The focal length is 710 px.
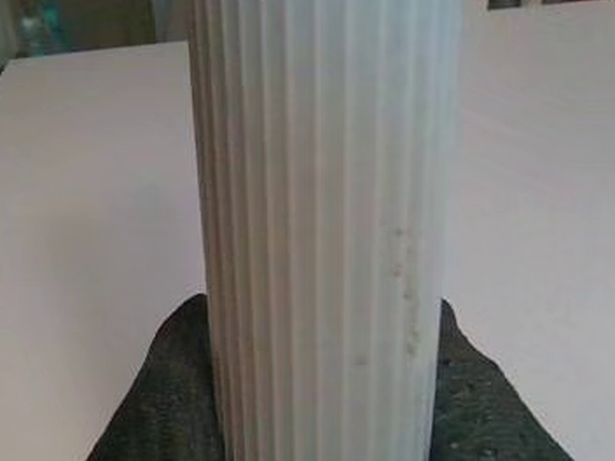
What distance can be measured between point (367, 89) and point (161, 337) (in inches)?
1.46

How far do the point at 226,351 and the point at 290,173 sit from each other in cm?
1.8

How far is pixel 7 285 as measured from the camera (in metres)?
0.339

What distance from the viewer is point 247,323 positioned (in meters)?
0.063

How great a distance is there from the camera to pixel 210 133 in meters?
0.063

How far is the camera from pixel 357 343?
6.1 centimetres

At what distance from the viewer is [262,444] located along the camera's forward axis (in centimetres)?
6.5

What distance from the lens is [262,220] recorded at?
0.200 ft

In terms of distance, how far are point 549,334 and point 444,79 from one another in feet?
0.865

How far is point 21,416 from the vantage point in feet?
0.847

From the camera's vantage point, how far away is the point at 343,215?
0.060 m

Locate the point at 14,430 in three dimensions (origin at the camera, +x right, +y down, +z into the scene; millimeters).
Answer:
(-109, 74, 252)

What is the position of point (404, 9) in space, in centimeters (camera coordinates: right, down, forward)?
(0.8, -1.7, 5.8)

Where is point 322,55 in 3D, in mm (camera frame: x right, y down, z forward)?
(1, -14, 58)

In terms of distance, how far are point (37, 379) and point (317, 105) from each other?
0.254 metres

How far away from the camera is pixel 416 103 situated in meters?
0.060
